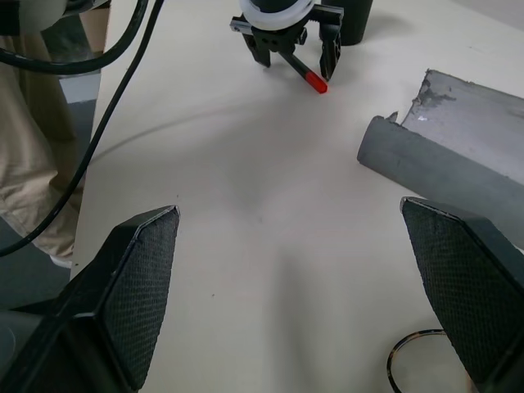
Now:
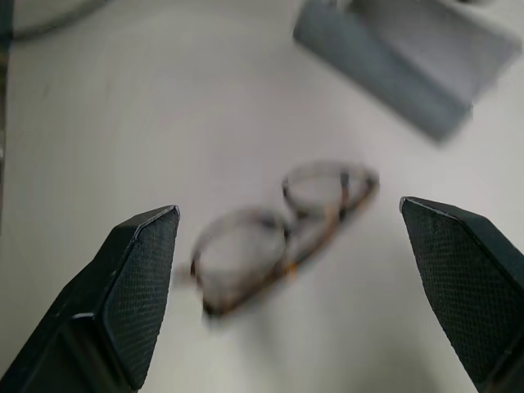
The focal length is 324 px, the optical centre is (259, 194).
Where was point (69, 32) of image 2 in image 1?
[135, 185]
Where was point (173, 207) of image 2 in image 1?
on the gripper
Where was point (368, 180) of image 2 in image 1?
hidden
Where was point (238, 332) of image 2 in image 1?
out of view
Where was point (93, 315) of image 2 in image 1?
on the gripper
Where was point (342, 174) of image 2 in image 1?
hidden
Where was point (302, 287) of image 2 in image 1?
out of view
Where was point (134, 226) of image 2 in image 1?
on the gripper
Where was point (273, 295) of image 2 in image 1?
out of view
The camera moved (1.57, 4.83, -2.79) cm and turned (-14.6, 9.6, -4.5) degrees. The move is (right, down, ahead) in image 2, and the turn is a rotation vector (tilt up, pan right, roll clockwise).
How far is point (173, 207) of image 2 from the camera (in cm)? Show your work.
Same point in image 1: it moves with the camera, so can't triangulate
Estimated depth ≈ 9.9 cm
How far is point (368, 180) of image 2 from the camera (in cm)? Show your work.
Same point in image 1: hidden, so can't triangulate
Estimated depth ≈ 21.4 cm
